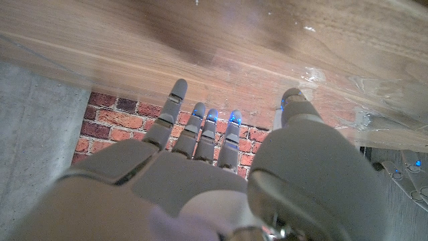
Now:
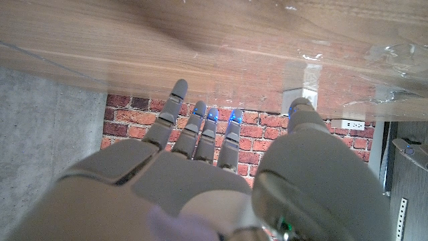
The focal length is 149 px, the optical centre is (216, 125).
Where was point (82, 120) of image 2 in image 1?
[57, 117]
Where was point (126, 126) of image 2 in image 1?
[108, 127]
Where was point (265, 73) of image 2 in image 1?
[264, 91]
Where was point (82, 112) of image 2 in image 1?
[59, 108]
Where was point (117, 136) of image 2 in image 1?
[97, 137]
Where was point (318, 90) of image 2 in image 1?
hidden
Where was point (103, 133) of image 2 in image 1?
[81, 133]
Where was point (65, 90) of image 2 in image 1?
[42, 82]
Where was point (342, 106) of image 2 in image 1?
hidden
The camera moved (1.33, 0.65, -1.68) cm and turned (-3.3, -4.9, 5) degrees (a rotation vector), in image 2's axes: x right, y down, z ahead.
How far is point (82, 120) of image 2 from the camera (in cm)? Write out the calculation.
Match in image 1: (57, 117)
Lens distortion: small
Without the rotation = (57, 117) rotated by (3.3, 4.9, -5) degrees = (81, 122)
Parallax in y = 122 - 120 = 2 px, too small to triangulate
Depth ≈ 69.9 cm
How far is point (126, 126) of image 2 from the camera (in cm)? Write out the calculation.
Match in image 1: (108, 127)
Lens distortion: small
Without the rotation = (108, 127) rotated by (3.3, 4.9, -5) degrees = (127, 127)
Parallax in x = 127 - 126 = 1 px, too small to triangulate
Depth ≈ 76.6 cm
